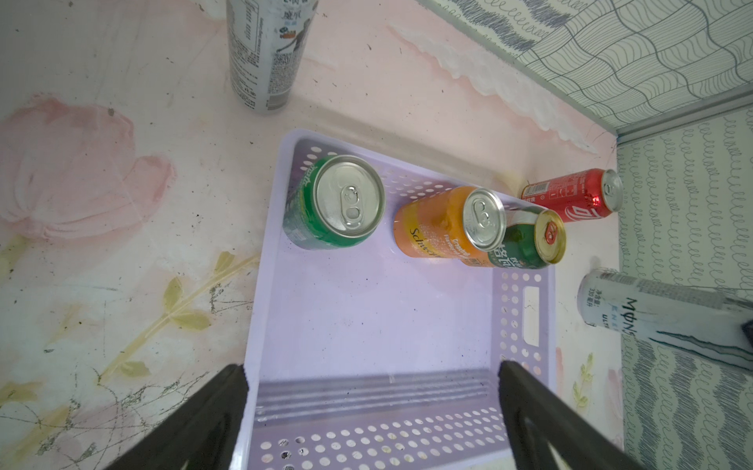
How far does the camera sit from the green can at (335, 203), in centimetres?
around 18.1 cm

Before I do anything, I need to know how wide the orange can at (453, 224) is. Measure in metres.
around 0.060 m

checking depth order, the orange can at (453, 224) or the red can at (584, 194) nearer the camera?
the orange can

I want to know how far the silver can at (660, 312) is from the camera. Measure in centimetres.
around 39.5 cm

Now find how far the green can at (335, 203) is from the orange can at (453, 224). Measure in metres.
around 0.111 m

